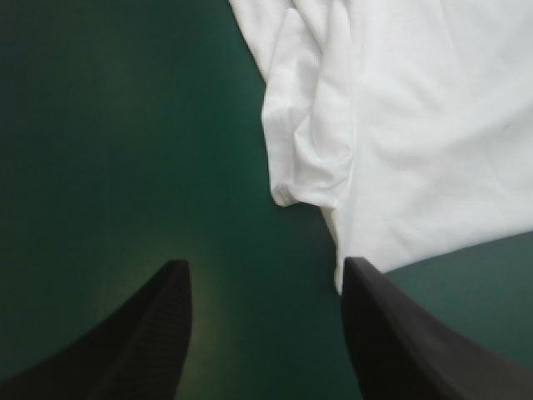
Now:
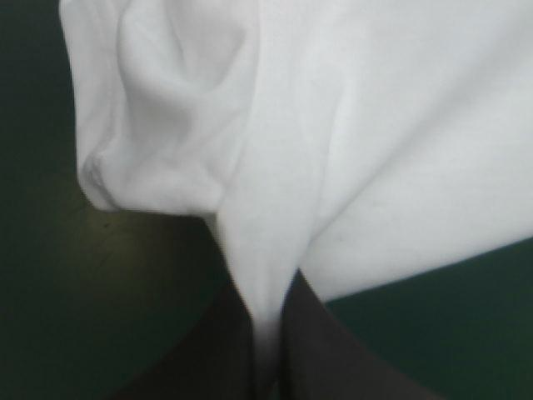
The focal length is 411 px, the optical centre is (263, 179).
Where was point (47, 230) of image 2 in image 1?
[217, 231]
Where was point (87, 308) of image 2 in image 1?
[230, 284]
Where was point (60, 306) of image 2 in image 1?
[215, 280]
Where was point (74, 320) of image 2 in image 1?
[222, 291]
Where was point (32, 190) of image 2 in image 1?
[212, 207]
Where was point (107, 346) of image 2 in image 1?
[239, 311]
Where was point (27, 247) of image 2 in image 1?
[203, 240]
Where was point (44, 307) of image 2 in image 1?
[205, 280]
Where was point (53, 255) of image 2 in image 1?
[217, 247]
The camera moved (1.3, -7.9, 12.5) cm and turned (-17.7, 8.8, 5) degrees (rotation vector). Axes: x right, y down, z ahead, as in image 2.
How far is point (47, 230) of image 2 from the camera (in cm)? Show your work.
Match in image 1: (217, 231)
Lens distortion: small
Corrected for the turn = (217, 231) rotated by (17.7, -8.8, -5) degrees = (150, 109)
Shift in y = 109 - 230 = -121 px
Pixels from centre = 109 - 179 = -70 px
Depth = (focal length * move down - pixels from centre * move ahead) / shift = (411 * (-7.9) - (-70) * 12.5) / (-121) = (-3246.9 - (-875)) / (-121) = -2371.9 / (-121) = 19.6 cm
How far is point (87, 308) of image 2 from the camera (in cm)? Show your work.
Match in image 1: (230, 284)
Lens distortion: small
Corrected for the turn = (230, 284) rotated by (17.7, -8.8, -5) degrees = (171, 161)
Shift in y = 161 - 308 = -147 px
Pixels from centre = 161 - 179 = -18 px
Depth = (focal length * move down - pixels from centre * move ahead) / shift = (411 * (-7.9) - (-18) * 12.5) / (-147) = (-3246.9 - (-225)) / (-147) = -3021.9 / (-147) = 20.6 cm
